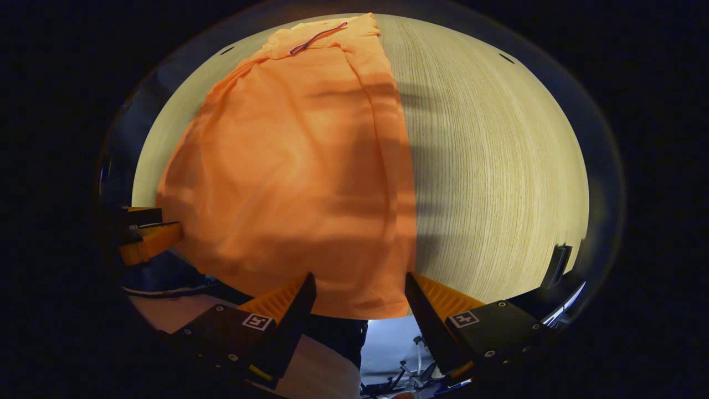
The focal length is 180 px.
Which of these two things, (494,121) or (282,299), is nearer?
(282,299)

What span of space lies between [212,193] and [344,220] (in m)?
0.158

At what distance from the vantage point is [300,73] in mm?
151

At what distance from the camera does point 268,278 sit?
0.151 meters

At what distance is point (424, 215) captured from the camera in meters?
0.153

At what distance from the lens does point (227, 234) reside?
15.2 cm

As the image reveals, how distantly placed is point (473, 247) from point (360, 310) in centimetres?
13.6

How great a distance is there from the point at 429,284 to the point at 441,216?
0.234 feet

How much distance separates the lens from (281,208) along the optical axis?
0.495 ft

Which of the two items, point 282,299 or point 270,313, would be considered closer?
point 270,313

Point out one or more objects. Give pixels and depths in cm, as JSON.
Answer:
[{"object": "shirt", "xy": [288, 177], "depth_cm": 15.1}]

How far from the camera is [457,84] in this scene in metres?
0.144

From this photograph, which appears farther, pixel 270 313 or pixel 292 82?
pixel 292 82

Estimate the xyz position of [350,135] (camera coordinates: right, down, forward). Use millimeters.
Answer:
(-4, -69, 148)

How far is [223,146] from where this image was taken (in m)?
0.154

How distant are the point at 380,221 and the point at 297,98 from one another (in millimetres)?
168

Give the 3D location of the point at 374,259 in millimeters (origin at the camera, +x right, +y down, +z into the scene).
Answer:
(17, 54, 146)

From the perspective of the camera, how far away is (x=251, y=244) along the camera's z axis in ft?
0.495
